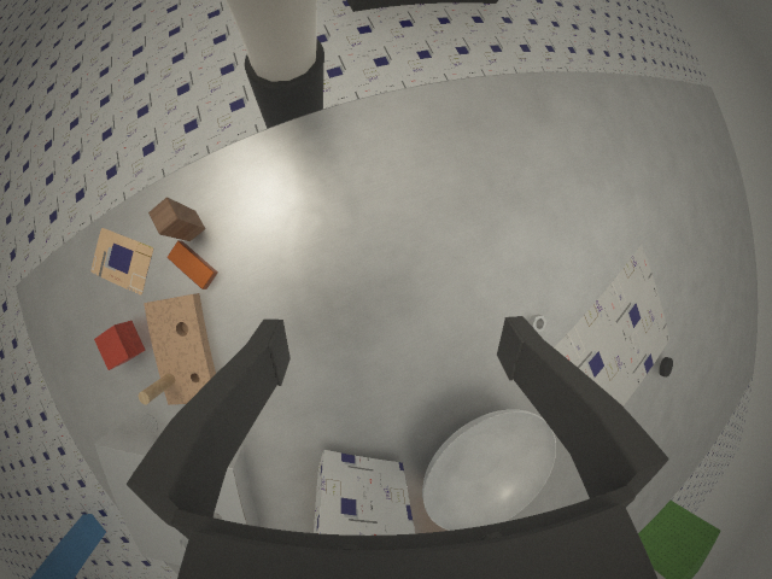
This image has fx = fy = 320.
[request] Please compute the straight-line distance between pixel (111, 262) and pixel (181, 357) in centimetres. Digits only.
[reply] 14.3
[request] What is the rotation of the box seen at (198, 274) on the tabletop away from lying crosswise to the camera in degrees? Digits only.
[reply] 38
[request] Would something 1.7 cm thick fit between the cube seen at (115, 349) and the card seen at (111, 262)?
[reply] yes
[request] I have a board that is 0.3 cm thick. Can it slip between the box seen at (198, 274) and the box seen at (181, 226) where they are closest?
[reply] yes
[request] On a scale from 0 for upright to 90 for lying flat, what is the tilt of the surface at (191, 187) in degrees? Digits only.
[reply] 90
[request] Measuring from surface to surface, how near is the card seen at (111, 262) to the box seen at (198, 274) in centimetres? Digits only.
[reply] 2.7
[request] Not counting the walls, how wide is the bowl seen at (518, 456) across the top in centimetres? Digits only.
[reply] 17.3
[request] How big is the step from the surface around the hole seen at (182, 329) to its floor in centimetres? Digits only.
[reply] 1.6
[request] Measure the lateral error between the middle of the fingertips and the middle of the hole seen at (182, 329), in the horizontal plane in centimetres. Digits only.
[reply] 18.4
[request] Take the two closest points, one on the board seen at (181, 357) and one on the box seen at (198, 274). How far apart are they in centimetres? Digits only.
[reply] 0.9
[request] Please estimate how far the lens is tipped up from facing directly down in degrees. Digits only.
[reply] 11
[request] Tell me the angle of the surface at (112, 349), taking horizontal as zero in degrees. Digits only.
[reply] 0
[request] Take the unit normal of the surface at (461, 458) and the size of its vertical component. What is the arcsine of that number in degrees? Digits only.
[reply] 90
